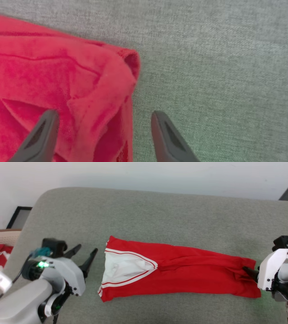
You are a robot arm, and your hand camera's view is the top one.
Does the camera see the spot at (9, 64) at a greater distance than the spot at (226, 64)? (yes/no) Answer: no
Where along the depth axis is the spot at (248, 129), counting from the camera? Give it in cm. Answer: roughly 13.7 cm
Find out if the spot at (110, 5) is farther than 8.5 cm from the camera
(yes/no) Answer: yes
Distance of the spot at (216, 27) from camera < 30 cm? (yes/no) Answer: yes
